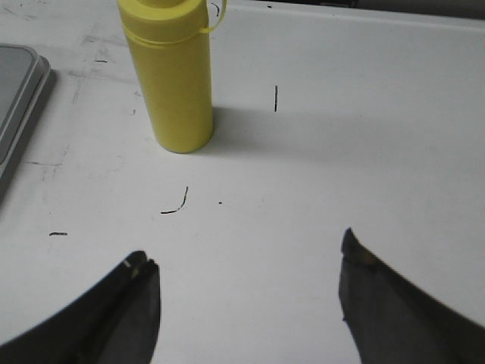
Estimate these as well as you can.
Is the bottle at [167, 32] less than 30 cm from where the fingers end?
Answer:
Yes.
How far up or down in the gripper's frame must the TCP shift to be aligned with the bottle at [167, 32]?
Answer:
Up by 7.1 cm.
